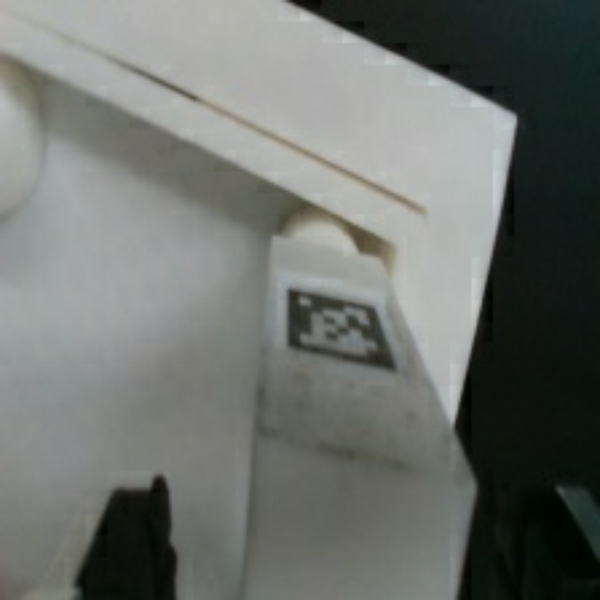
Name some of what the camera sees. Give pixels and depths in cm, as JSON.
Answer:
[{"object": "panel", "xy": [135, 322], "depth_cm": 15.8}]

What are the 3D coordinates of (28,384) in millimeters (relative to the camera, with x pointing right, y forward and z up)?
(-105, 161, -19)

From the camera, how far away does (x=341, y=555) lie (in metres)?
0.061

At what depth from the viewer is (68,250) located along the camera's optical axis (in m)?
0.154

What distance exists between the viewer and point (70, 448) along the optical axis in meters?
0.165

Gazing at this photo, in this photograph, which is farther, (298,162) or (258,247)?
(258,247)

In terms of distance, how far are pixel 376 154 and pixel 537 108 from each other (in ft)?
0.216

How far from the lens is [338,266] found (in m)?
0.110

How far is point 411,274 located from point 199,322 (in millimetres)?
78

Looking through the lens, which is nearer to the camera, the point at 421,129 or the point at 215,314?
the point at 421,129

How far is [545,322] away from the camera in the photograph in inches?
6.17

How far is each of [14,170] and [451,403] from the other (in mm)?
143

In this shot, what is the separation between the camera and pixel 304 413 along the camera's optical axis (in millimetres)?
63

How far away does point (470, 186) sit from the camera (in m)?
0.122

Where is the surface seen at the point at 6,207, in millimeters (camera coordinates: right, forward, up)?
(-96, 136, 16)

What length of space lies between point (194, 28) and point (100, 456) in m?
0.103

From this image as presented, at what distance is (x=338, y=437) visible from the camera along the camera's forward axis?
0.060 m
